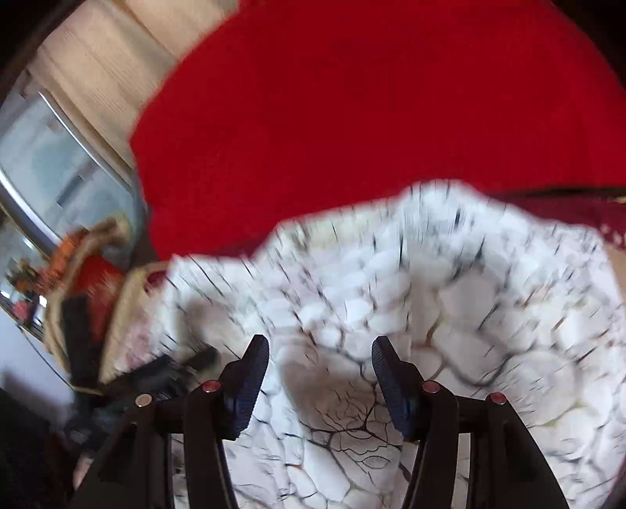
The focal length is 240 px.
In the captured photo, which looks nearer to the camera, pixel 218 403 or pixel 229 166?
pixel 218 403

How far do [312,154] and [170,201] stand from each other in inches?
18.12

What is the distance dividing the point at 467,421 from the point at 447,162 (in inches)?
11.40

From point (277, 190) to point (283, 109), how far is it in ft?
0.465

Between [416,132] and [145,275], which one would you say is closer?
[416,132]

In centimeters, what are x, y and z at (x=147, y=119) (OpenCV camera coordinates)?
(-53.3, -48.9, 49.2)

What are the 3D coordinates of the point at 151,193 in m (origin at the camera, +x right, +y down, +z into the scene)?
(-0.537, -0.265, 0.610)

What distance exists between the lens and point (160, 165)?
0.534 m

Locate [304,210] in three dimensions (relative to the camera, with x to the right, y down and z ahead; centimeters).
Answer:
(-2.0, -10.2, 36.6)

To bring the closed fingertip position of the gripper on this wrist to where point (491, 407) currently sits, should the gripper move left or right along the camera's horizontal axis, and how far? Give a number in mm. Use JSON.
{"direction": "right", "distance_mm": 61}

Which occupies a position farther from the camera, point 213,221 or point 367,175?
point 213,221

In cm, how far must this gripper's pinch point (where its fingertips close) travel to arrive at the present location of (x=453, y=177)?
26.2

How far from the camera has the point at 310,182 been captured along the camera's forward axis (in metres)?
0.347

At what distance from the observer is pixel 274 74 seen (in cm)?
29.9

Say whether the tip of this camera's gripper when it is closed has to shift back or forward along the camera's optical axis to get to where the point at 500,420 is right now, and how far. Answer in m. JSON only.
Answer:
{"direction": "back", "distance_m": 0.077}

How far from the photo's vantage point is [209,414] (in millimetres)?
61

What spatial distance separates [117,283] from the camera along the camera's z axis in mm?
649

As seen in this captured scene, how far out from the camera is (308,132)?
0.320 meters

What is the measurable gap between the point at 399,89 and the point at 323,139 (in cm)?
13.5

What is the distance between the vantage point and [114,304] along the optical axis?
632 millimetres

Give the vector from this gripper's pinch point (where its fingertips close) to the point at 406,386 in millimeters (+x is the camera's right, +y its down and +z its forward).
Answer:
(32, 5, -50)

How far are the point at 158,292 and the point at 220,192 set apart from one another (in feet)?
1.234

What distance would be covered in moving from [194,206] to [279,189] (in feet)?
0.861

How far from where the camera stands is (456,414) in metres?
0.060

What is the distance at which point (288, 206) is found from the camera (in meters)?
0.377

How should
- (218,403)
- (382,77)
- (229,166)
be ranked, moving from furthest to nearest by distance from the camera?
1. (229,166)
2. (382,77)
3. (218,403)

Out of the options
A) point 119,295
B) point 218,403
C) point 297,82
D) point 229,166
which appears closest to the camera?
point 218,403
